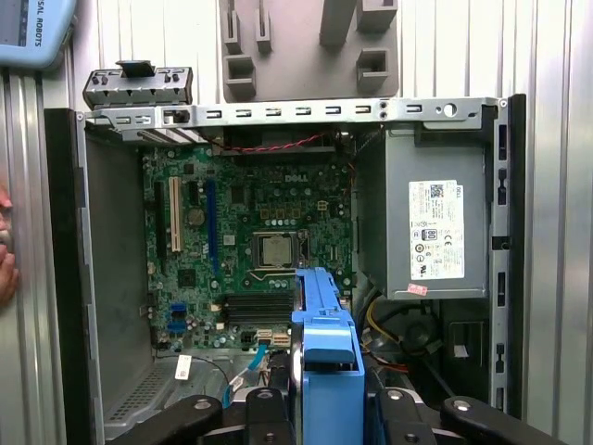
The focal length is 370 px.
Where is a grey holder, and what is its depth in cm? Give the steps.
Location: (309, 48)
Endpoints: (222, 51), (395, 49)
Size in pixels = √((395 − 222)² + (51 − 49)²) = 173 px
True size ≈ 20.2 cm
Distance from the camera = focal length × true size / size in pixels = 370 × 20.2 / 173 = 43.2 cm
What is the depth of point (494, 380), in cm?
28.4
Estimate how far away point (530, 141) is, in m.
0.44
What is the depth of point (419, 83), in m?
0.43
